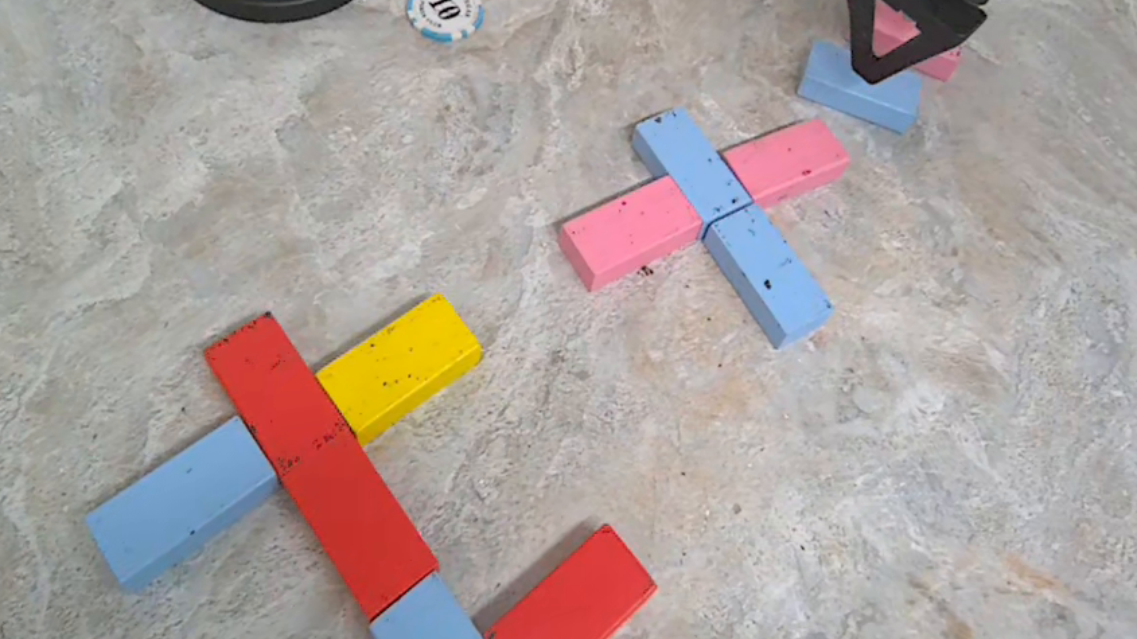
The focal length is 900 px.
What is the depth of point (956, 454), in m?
0.393
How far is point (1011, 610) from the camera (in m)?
0.360
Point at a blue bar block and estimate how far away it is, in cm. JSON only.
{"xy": [782, 295], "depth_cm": 40.7}
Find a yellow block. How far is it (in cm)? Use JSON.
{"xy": [424, 351], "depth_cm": 36.7}
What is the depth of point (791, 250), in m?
0.419
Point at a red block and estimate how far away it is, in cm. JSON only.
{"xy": [576, 608], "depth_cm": 32.6}
